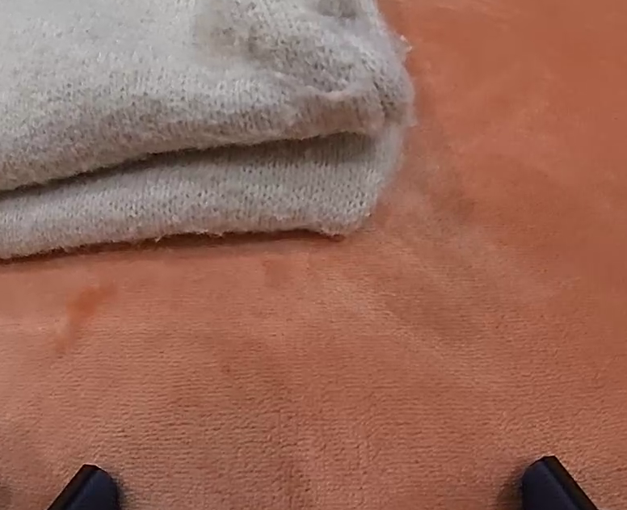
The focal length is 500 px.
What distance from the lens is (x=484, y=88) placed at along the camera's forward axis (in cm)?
21.3

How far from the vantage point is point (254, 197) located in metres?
0.146

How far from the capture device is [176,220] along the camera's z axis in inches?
5.81

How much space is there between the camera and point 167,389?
126 millimetres

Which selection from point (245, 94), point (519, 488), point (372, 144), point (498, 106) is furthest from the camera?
point (498, 106)

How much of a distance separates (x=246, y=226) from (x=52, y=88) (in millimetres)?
78

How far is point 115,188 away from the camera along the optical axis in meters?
0.144

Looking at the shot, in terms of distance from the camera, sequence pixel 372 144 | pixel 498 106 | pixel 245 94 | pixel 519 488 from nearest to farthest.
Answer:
pixel 519 488 < pixel 245 94 < pixel 372 144 < pixel 498 106

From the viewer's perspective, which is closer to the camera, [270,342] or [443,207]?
[270,342]

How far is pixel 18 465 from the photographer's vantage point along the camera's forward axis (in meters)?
0.111

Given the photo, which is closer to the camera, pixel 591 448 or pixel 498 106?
pixel 591 448

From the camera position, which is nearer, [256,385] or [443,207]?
[256,385]

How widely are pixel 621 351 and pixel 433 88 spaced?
0.445 ft

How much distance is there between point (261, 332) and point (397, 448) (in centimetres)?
4.9

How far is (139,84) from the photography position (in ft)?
0.433

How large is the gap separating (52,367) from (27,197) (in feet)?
0.190

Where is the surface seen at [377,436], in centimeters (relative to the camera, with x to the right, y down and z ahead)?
(1.6, 4.5, 11.8)

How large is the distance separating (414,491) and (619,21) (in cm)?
36.9

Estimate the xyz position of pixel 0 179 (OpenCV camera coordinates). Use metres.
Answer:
(-0.100, -0.028, 0.137)

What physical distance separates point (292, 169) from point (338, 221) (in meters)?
0.022

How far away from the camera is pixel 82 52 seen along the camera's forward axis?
0.143 m

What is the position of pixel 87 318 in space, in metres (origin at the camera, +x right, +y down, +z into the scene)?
(-0.069, 0.018, 0.139)

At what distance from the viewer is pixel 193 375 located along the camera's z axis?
12.8 centimetres
